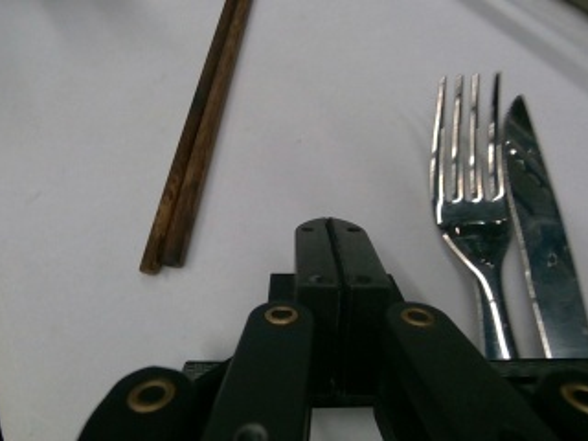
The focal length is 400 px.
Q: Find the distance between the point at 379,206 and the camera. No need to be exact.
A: Roughly 14cm from the viewpoint.
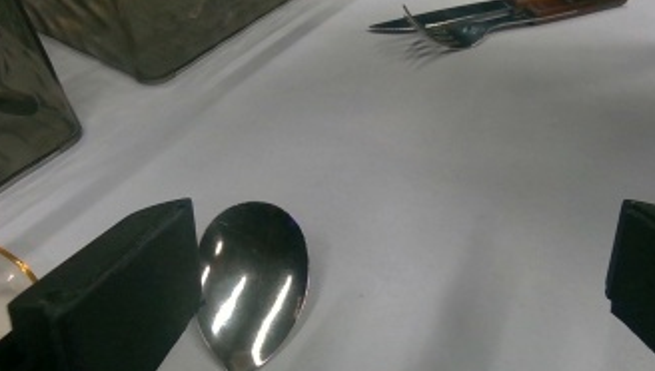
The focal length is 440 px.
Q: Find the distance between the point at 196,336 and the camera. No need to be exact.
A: Roughly 14cm from the viewpoint.
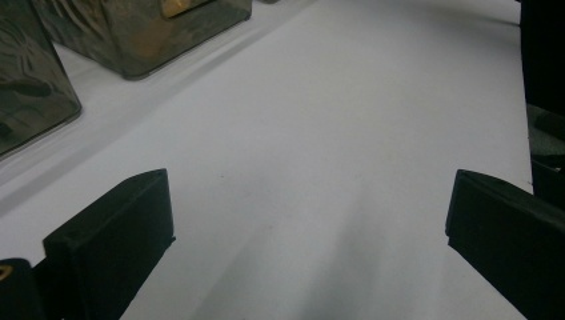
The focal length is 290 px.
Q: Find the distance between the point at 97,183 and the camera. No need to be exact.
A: Roughly 15cm from the viewpoint.
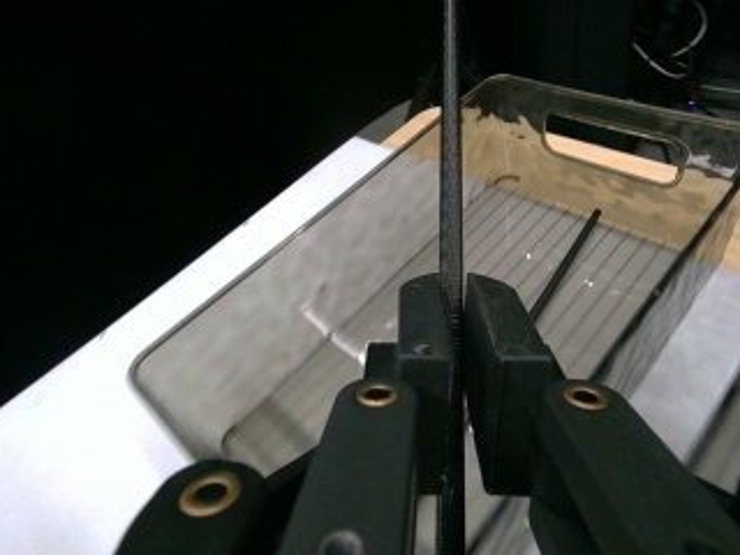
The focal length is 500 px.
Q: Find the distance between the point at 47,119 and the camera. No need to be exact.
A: Roughly 53cm from the viewpoint.
